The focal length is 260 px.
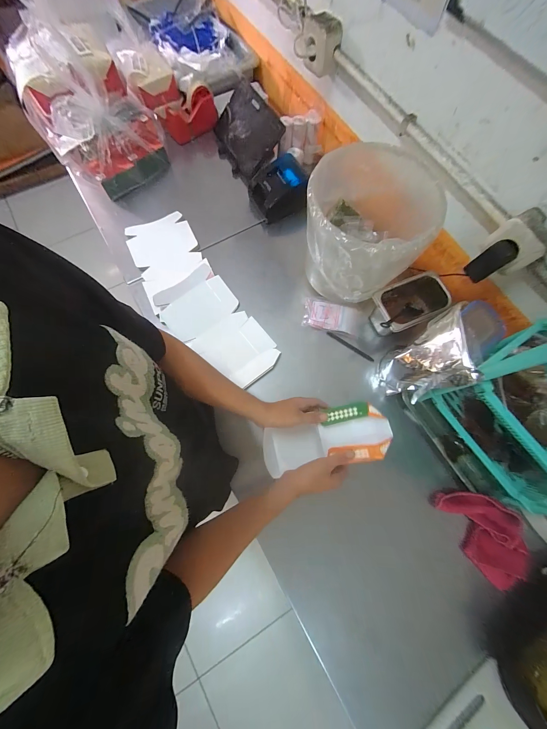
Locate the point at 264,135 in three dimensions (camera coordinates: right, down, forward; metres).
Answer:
(-0.028, -0.691, 0.792)

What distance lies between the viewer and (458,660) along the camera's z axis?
0.495 metres

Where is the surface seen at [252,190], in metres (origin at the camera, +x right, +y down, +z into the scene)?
(-0.062, -0.506, 0.763)

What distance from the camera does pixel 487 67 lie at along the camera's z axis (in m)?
0.408

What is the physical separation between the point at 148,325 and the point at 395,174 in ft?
1.941

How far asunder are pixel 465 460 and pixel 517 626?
29.3 cm

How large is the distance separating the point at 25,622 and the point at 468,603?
721 mm

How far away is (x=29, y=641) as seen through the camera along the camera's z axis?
0.135 m

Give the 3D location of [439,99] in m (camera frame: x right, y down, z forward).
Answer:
(0.314, -0.500, 0.495)

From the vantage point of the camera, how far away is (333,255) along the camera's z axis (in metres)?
0.510

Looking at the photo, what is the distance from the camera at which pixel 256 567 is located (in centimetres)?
123.4

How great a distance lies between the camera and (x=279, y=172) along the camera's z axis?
2.369ft

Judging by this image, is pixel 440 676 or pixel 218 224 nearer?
pixel 440 676

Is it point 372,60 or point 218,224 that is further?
point 218,224

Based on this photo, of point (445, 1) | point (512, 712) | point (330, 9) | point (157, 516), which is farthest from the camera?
point (330, 9)

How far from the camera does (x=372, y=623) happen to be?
548 millimetres

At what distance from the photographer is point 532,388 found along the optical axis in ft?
1.496

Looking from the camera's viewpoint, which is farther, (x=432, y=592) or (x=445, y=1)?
(x=432, y=592)

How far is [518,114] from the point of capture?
1.338 ft

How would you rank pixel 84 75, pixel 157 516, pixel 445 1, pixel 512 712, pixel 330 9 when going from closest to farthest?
pixel 157 516 < pixel 445 1 < pixel 512 712 < pixel 330 9 < pixel 84 75

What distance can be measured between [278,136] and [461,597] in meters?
1.197

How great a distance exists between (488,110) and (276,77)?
689mm

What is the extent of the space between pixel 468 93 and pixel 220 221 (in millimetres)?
613
